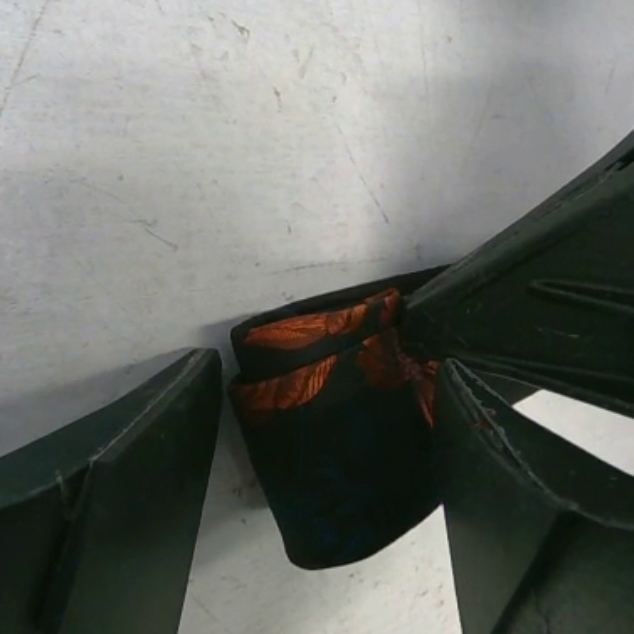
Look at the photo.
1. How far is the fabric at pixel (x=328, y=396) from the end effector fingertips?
1.3 cm
